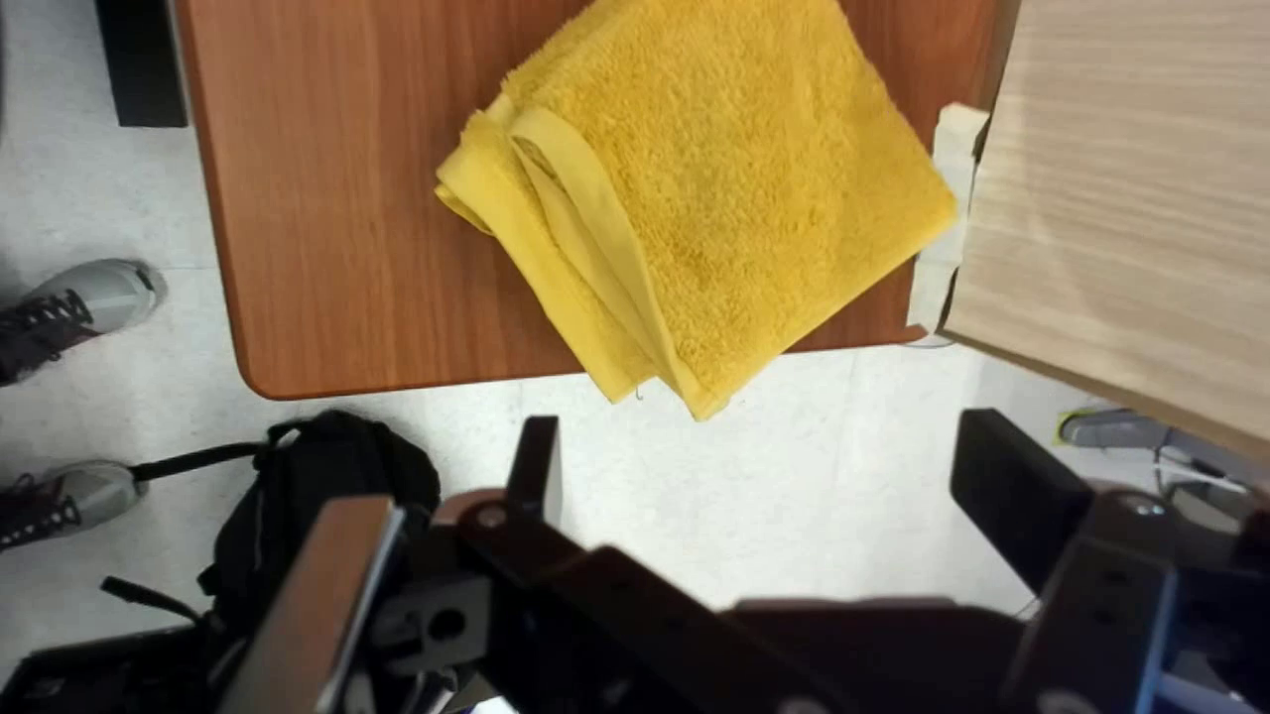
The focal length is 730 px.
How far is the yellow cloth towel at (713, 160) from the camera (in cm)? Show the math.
Actual span: about 18.0 cm
Edges: (539, 299), (857, 46)
Span in the image = sqrt((857 - 539)^2 + (299 - 46)^2) = 406 px
Depth = focal length * actual span / span in the image = 730 * 18.0 / 406 = 32.4 cm
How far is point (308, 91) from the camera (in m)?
0.275
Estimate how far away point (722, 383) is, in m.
0.336
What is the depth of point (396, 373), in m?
0.318
